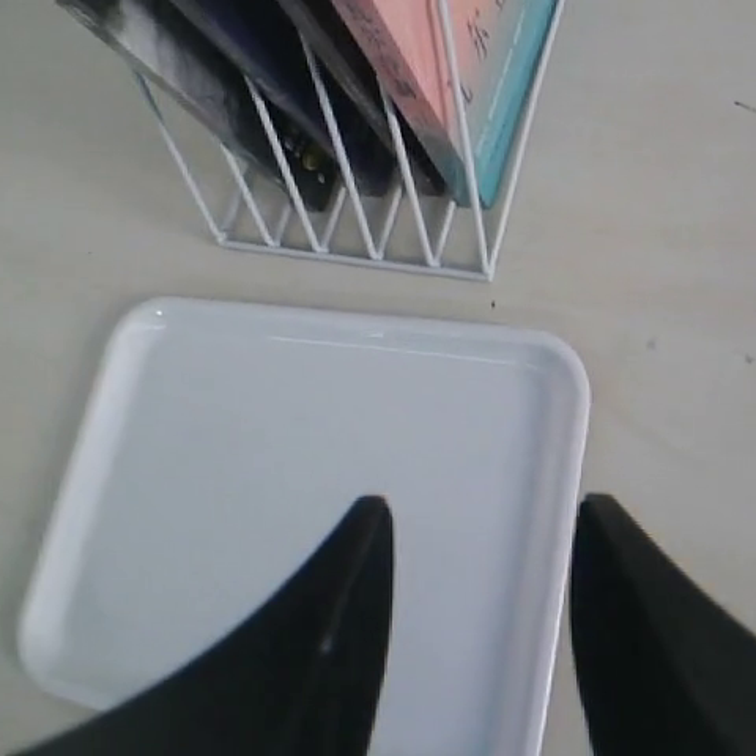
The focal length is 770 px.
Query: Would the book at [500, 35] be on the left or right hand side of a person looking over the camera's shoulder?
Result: right
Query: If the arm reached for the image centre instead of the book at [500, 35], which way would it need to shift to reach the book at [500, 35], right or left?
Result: right
